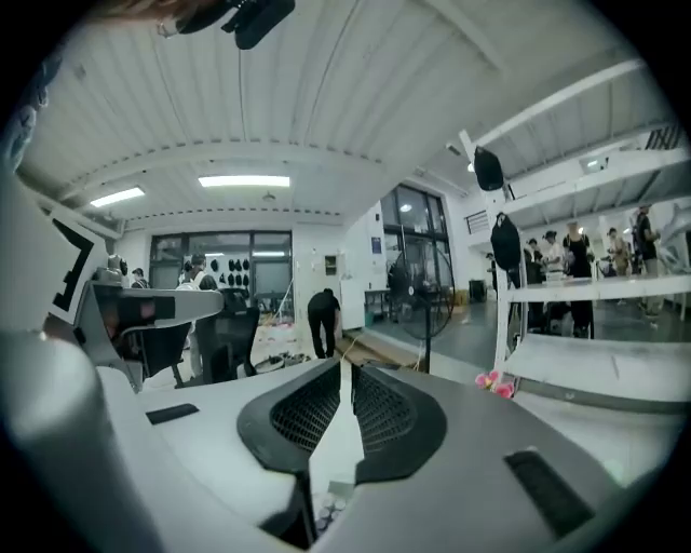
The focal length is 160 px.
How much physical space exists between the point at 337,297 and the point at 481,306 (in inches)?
169.74

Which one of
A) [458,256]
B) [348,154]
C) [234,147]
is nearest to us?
[234,147]

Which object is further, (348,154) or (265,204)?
(265,204)

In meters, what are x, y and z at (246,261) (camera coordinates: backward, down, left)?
(-3.304, -0.387, 2.221)

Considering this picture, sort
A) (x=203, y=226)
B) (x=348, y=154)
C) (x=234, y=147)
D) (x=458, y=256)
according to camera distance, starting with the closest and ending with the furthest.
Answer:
(x=234, y=147) → (x=348, y=154) → (x=203, y=226) → (x=458, y=256)

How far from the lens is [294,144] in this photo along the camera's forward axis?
161.3 cm

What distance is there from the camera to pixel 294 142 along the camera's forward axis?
1578 mm

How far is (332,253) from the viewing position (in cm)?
344.5

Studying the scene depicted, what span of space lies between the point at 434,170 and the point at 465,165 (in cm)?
117.0

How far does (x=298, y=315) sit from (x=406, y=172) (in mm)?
2973

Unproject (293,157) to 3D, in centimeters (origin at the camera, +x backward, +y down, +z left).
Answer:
(-163.8, -146.5, 63.6)

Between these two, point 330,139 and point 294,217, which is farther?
point 294,217

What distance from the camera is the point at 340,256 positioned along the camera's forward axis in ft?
10.969

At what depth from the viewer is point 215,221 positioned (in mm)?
2917

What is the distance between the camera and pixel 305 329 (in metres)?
3.002

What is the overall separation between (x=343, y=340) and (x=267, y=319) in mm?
1720

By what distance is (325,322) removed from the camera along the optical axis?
2.302 m

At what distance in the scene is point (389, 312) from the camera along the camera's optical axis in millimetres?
3998

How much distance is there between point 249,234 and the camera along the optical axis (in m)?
3.376

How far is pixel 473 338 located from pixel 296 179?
142.86 inches

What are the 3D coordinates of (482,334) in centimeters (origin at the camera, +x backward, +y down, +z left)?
(-200.5, 84.3, -208.0)

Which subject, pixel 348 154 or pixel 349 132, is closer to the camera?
pixel 349 132

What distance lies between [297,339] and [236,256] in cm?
226.9
